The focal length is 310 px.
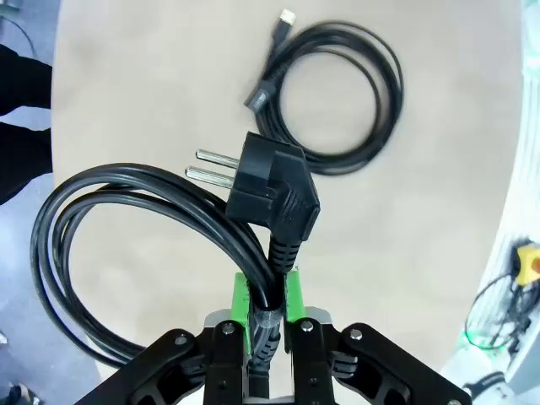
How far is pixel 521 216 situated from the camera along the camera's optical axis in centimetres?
50.8

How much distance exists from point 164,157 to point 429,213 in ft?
1.030

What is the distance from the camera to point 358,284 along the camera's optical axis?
0.364m

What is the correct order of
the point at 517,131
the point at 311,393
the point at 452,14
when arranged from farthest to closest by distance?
the point at 517,131, the point at 452,14, the point at 311,393

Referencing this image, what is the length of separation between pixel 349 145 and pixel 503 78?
0.243 meters

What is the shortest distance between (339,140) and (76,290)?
0.395 metres

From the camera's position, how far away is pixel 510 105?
0.972ft

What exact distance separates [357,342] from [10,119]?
5.696 feet

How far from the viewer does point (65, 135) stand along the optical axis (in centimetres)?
29.7

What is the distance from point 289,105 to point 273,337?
0.752 feet

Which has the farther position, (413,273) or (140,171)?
(413,273)

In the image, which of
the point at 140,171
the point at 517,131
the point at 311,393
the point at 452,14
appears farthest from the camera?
the point at 517,131

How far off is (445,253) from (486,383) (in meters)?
0.435

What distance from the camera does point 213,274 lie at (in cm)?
35.4

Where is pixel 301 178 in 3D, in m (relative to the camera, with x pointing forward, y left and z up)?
(0.108, -0.012, 0.010)

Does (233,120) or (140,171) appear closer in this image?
(140,171)

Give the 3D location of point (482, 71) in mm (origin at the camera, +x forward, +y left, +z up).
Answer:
(284, -263, 169)

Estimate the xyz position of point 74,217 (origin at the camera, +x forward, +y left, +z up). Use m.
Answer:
(0.135, 0.100, -0.005)

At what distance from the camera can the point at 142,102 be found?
0.291 metres

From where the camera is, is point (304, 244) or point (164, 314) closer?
point (304, 244)

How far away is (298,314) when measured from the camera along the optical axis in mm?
110

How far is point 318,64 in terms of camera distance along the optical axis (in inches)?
11.23

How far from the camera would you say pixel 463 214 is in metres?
0.340
